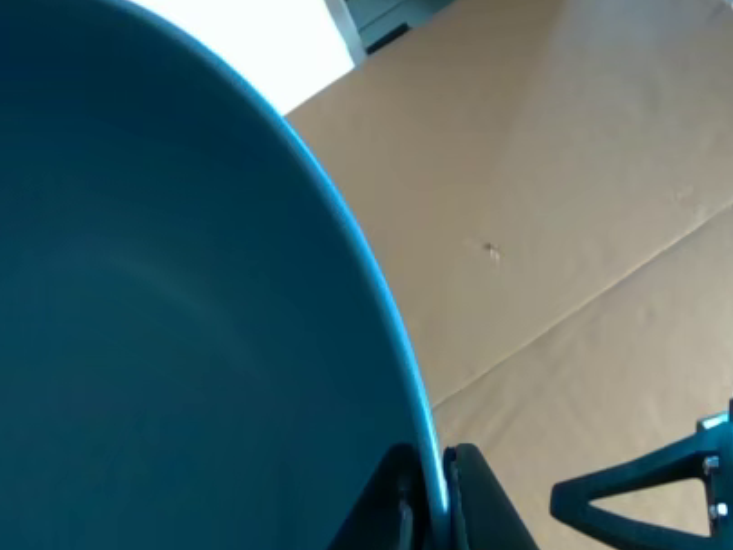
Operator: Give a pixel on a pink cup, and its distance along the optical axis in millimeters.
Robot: not in the image
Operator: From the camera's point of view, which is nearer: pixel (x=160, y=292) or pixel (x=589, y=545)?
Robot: pixel (x=160, y=292)
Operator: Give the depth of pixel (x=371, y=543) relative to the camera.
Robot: 63 mm
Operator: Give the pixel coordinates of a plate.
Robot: (x=91, y=303)
